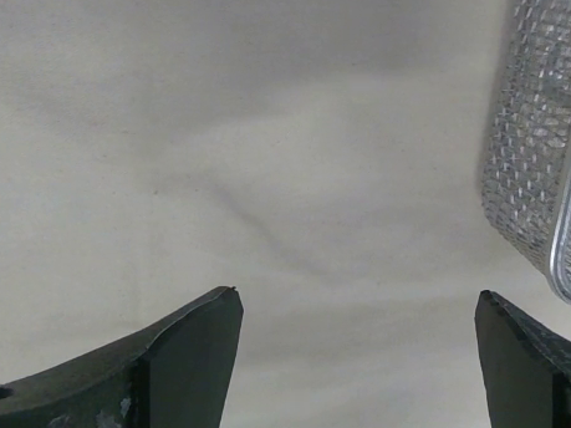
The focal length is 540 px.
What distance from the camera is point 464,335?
10.82 inches

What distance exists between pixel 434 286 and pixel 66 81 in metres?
0.178

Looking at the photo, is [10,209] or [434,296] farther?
[434,296]

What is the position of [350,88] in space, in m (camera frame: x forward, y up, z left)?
(0.212, 0.049, -0.026)

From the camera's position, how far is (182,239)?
0.226m

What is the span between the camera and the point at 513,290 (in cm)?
26.8

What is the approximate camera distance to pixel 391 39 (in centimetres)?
20.6

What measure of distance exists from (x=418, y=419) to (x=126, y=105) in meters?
0.224

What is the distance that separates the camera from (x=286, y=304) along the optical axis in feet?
0.811

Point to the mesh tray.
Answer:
[530, 158]

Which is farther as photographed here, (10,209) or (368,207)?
(368,207)

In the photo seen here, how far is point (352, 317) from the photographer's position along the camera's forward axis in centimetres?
25.7

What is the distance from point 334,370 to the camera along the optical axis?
0.881 feet

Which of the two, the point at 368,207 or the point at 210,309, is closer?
the point at 210,309

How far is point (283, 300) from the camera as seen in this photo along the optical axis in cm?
24.6

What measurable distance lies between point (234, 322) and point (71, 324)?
0.374 ft

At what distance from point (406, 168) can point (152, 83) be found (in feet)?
0.346

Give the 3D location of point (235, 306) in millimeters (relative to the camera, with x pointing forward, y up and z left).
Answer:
(149, -25, 13)

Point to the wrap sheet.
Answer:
(101,121)
